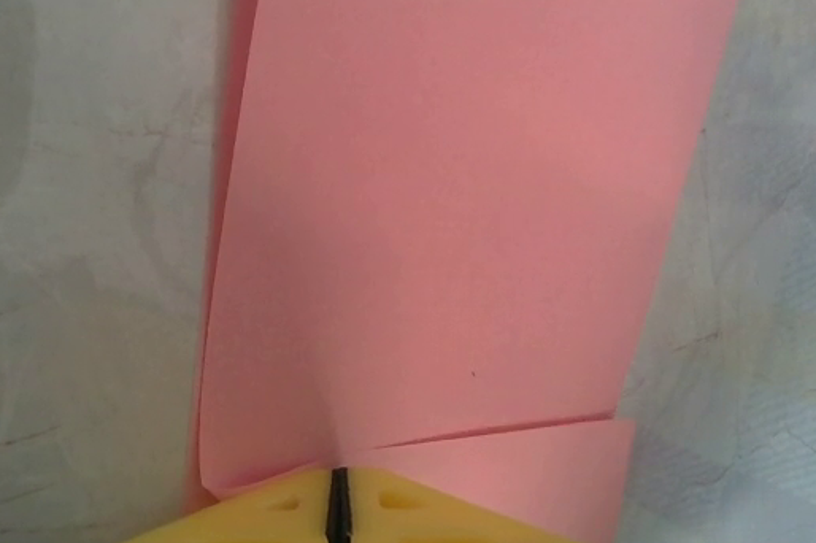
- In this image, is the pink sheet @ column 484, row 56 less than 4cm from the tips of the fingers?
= No
